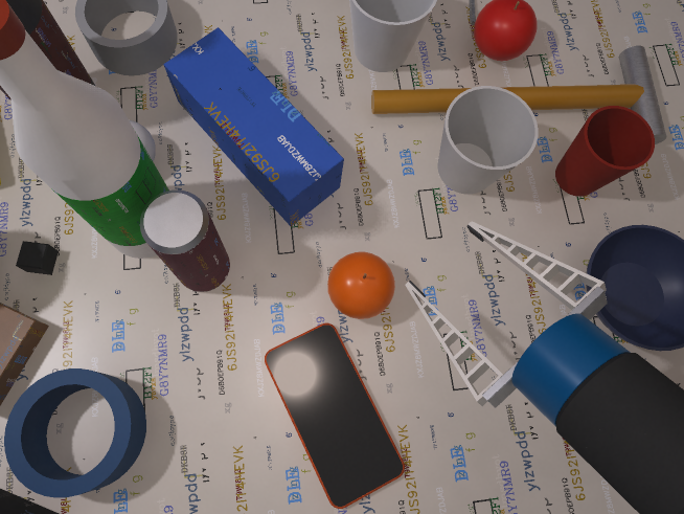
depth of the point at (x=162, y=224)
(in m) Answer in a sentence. It's roughly 0.425 m from the lens.
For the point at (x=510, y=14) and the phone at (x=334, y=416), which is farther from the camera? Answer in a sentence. The point at (x=510, y=14), it's more distant.
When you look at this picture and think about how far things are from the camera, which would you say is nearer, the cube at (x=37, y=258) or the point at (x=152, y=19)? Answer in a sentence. The closer one is the cube at (x=37, y=258).
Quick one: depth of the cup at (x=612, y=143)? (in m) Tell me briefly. Depth: 0.575 m.
